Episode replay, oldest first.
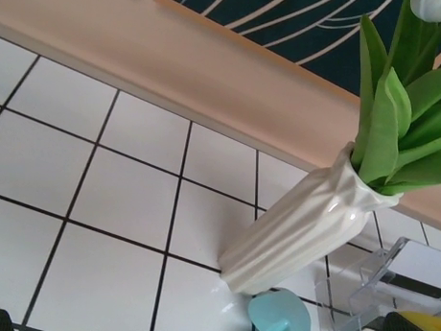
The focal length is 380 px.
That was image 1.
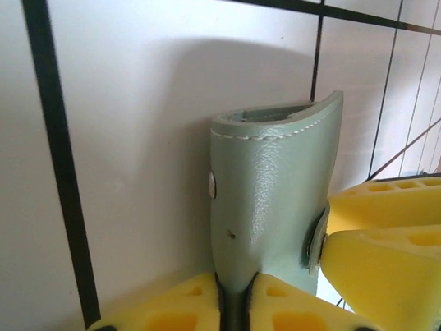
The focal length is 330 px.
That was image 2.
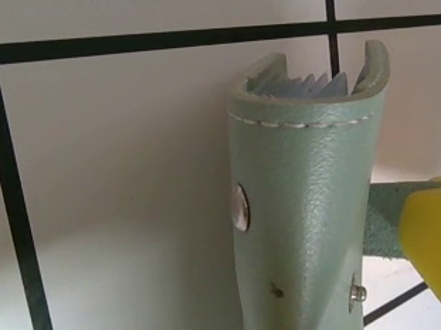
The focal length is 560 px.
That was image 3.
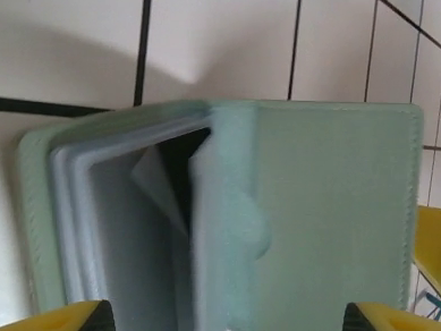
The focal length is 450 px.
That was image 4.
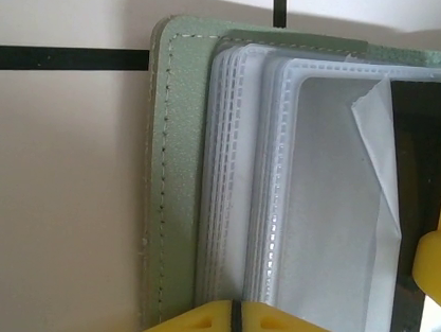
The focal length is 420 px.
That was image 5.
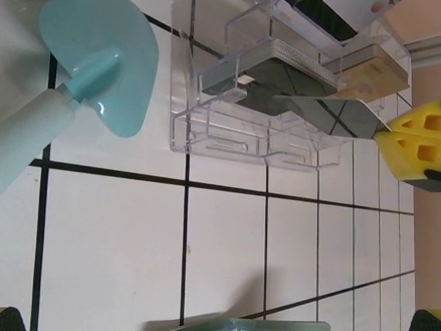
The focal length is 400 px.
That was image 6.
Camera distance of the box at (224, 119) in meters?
0.302m.

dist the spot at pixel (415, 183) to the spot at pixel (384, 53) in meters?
0.099m.

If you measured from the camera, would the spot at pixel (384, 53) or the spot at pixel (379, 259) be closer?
The spot at pixel (384, 53).

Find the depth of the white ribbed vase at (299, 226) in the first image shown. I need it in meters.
0.292m.

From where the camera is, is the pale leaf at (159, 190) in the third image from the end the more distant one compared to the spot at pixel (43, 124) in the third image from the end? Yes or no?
Yes.

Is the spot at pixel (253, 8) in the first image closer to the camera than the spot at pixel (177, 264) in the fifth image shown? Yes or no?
No.

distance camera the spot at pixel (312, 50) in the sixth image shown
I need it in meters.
0.275m.

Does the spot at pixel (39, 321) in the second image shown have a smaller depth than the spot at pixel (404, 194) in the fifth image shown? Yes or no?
Yes.

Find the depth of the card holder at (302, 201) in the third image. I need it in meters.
0.085m.

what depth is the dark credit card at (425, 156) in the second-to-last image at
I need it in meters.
0.103m.

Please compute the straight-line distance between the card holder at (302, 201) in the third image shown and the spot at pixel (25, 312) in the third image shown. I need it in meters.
0.070m.

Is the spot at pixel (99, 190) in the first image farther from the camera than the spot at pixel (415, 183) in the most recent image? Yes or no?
Yes.

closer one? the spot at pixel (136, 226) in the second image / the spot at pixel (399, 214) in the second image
The spot at pixel (136, 226) in the second image.

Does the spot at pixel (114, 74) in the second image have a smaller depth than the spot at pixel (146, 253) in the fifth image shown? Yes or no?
Yes.

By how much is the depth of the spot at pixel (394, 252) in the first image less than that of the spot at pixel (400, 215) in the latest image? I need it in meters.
0.298m.

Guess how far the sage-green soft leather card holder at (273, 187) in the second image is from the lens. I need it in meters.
0.082m.

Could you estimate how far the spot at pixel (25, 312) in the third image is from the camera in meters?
0.122m.

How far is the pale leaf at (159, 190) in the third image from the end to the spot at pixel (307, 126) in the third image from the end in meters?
0.059m.

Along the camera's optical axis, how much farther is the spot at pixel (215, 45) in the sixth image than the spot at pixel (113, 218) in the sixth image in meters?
0.082m.

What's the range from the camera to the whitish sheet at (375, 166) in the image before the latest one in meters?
0.095m.

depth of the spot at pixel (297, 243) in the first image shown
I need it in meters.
0.297m.

